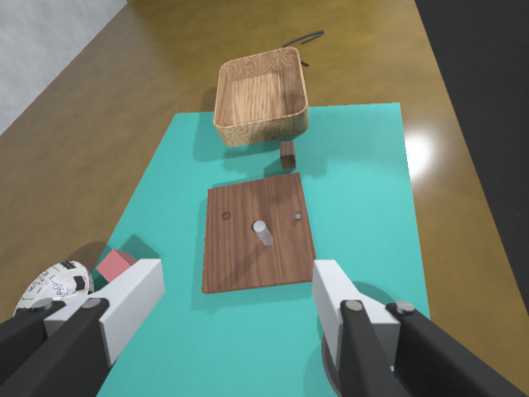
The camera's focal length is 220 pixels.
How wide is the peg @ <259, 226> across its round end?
0.012 metres

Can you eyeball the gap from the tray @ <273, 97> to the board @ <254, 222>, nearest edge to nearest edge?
0.081 metres

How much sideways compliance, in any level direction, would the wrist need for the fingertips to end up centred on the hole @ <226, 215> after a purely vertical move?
0.125 metres

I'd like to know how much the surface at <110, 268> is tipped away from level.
0 deg

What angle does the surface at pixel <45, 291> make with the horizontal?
52 deg

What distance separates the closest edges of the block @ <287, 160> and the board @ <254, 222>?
0.018 metres

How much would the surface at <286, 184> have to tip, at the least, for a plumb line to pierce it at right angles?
0 deg

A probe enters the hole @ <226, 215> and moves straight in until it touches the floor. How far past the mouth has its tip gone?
0.005 metres

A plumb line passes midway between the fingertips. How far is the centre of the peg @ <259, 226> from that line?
0.069 metres

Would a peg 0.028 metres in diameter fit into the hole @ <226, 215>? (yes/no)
no

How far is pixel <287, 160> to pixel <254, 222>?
0.098 metres

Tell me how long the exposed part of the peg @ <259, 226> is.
0.044 metres

